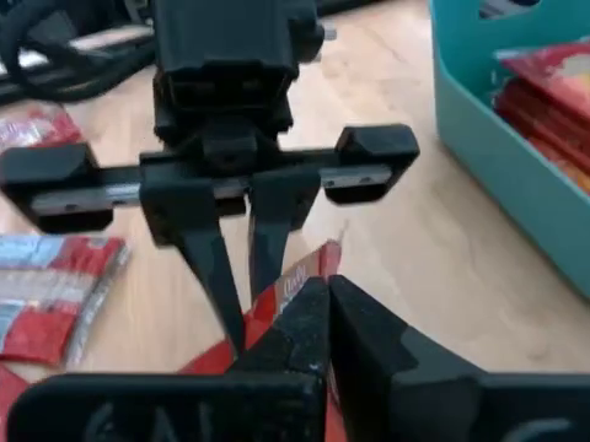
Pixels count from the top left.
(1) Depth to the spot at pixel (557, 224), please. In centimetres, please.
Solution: 23.2 centimetres
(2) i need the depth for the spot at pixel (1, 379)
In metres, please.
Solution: 0.241 metres
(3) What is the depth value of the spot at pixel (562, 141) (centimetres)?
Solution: 28.4 centimetres
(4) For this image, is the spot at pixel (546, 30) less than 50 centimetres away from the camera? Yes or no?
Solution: Yes
